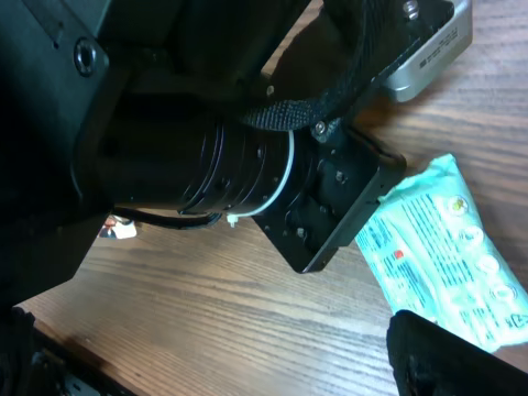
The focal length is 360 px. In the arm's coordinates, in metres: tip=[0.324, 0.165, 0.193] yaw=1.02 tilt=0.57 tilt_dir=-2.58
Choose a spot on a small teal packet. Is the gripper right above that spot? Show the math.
Small teal packet: pixel (447, 279)
Going straight down, the gripper lands at: (306, 244)
Offset right in the picture ≈ 0.063 m
Offset up in the picture ≈ -0.039 m
Picture right, in the arm's axes = (cos(yaw), sin(yaw)) = (cos(1.02), sin(1.02)) = (0.523, 0.852)
Picture up, in the arm's axes = (-sin(yaw), cos(yaw)) = (-0.852, 0.523)
Move = offset right · picture right + offset up · picture up = 0.063 · (0.523, 0.852) + (-0.039) · (-0.852, 0.523) = (0.066, 0.033) m
Goal = tip + move = (0.324, 0.165) + (0.066, 0.033) = (0.390, 0.198) m
Length of the move = √(0.066² + 0.033²) = 0.074 m
Lined up (within 0.02 m)? 0.074 ≥ 0.02, so no
